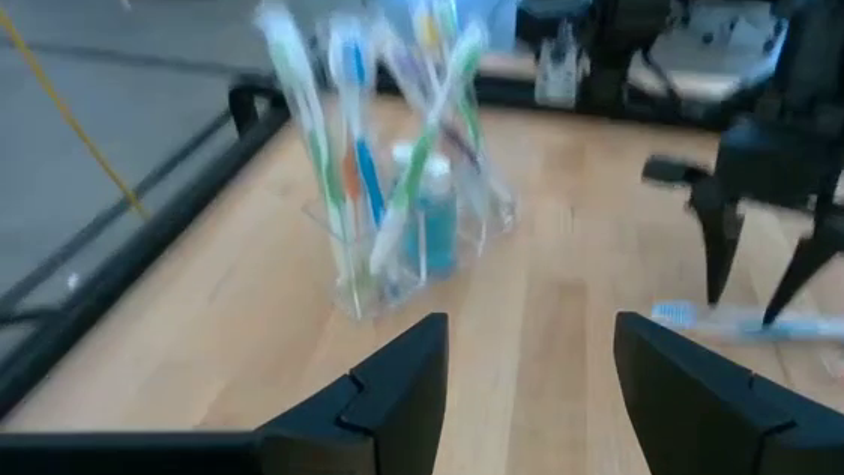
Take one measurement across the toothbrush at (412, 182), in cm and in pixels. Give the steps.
Real span ≈ 17.8 cm
Opposite edges: (375, 272), (478, 26)
Apparent span = √((478 - 375)² + (272 - 26)²) = 267 px
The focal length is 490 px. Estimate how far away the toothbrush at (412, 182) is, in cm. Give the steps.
Depth = focal length × real span / apparent span = 490 × 17.8 / 267 = 32.7 cm
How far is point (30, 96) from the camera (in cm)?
229.9
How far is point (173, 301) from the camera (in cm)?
36.1
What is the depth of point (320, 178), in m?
0.31
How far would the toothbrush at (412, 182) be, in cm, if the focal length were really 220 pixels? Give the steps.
Depth = focal length × real span / apparent span = 220 × 17.8 / 267 = 14.7 cm
